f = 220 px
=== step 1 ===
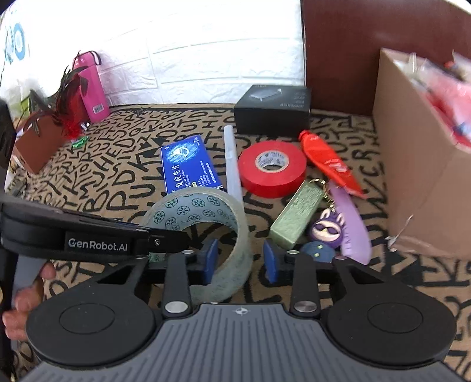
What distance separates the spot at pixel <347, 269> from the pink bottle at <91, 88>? 61.6 cm
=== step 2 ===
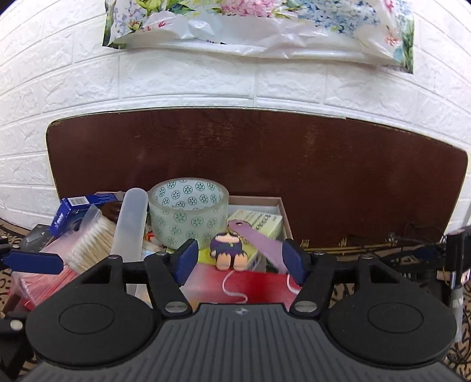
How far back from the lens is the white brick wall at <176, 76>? 26.9 cm
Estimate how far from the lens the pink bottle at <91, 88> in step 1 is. 41.7 cm
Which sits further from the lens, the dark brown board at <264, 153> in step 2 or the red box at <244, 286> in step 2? The dark brown board
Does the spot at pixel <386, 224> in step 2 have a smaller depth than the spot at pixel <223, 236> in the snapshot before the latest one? No
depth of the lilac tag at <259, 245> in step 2 20.3 cm
